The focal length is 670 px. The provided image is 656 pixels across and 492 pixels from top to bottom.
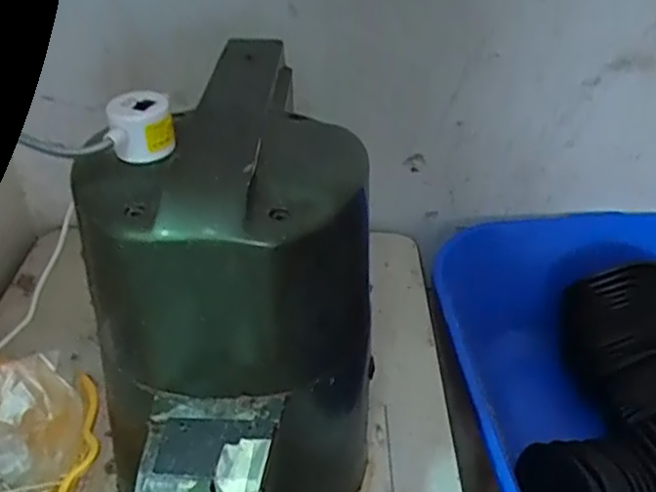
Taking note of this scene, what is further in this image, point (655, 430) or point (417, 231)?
point (417, 231)

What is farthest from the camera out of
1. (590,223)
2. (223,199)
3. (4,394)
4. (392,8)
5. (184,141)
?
(590,223)

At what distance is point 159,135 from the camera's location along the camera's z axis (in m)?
0.41

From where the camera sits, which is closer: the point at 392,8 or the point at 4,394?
the point at 4,394

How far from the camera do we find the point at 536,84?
0.74m

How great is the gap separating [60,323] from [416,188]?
0.46m

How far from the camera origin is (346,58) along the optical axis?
857 mm

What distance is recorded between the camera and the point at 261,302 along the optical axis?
0.41 meters

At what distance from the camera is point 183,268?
40.3cm

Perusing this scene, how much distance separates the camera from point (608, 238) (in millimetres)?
936

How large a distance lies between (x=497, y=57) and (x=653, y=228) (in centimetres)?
40.5

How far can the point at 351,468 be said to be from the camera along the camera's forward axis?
1.985ft

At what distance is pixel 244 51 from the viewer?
1.857 ft

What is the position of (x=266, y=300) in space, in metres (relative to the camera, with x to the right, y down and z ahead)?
(-0.037, 0.033, 0.406)

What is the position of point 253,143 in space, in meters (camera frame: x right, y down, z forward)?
(-0.048, -0.066, 0.432)

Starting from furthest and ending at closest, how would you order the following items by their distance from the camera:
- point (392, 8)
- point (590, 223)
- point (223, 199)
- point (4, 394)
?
point (590, 223)
point (392, 8)
point (4, 394)
point (223, 199)

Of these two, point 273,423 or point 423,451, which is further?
point 423,451

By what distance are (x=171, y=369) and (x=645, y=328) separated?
65.0 centimetres

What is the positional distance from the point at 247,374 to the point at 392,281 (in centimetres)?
41.5

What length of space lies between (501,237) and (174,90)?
0.46 meters

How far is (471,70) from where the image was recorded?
2.429 ft

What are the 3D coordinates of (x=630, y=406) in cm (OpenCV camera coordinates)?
(36.0, 19.2, 80.5)

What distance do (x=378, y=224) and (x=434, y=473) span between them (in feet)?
1.36
